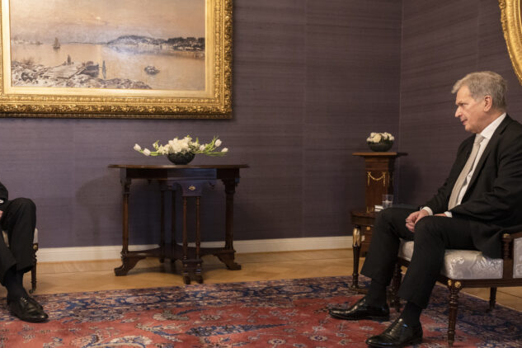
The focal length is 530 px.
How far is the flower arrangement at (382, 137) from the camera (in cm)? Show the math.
Opposite edges: (366, 138), (394, 138)
True size ~ 25.9 cm
Apparent size = 394 - 366 = 28 px
Distance = focal length * true size / apparent size = 530 * 25.9 / 28 = 490.2 cm
